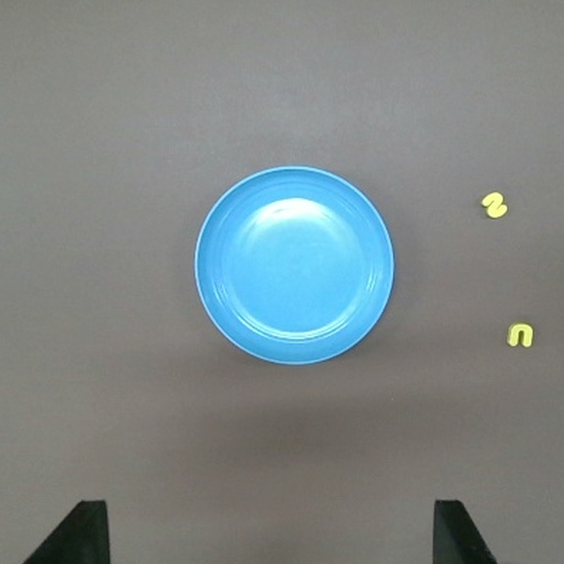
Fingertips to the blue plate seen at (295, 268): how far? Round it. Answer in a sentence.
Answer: It's 16 inches.
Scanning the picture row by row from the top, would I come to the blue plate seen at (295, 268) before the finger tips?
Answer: Yes.
